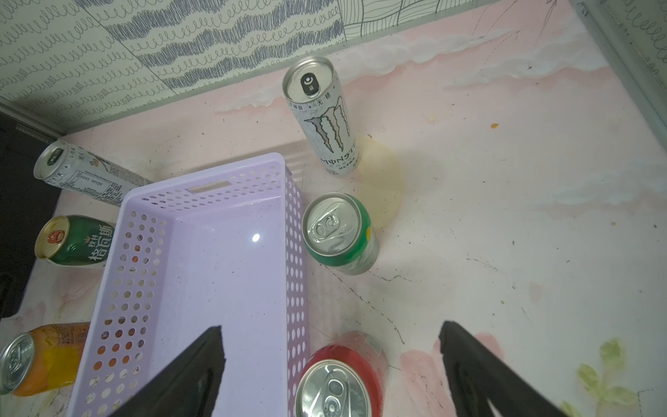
So how far away from us is point (274, 399) in this picture in inches?
10.7 in, roughly.

Looking at this photo, is point (108, 103) or point (431, 189) farther from where the picture was taken?
Point (108, 103) is more distant.

Let me know whether point (206, 76) is farther from the camera than 40 in. (Y/N)
N.

What depth does the camera see point (564, 174) at in inches?
It's 10.7 in away.

Which one's further back, point (512, 24) or point (527, 110)?
That would be point (512, 24).

Give me the direct distance from point (206, 76) to point (512, 24). Use inches.
roughly 22.8 in

